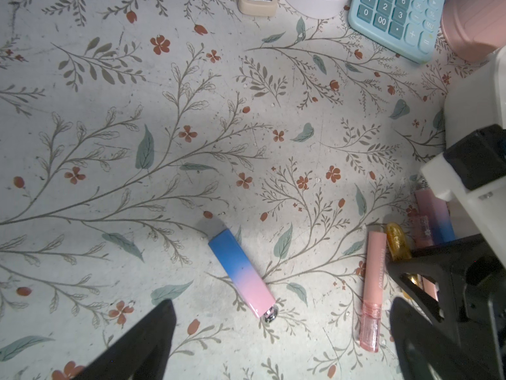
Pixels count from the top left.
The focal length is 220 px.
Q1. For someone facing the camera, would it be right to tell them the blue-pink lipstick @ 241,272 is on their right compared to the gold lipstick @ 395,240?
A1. yes

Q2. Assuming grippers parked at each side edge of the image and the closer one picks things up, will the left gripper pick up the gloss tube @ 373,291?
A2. no

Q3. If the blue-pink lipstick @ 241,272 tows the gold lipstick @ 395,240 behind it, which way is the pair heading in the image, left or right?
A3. left

